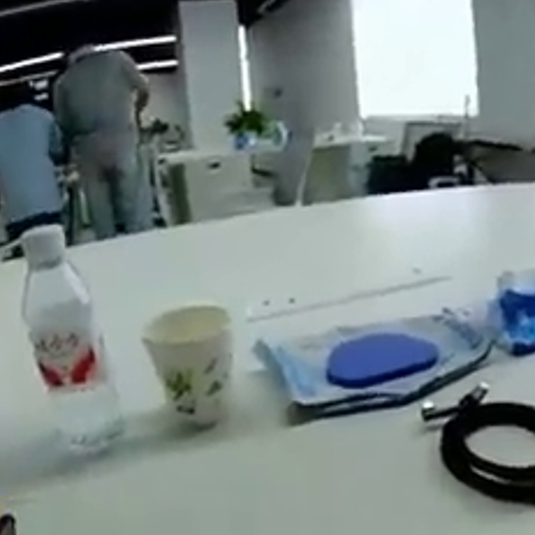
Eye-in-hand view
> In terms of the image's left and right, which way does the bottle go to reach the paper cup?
right
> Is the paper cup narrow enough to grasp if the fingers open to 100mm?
yes
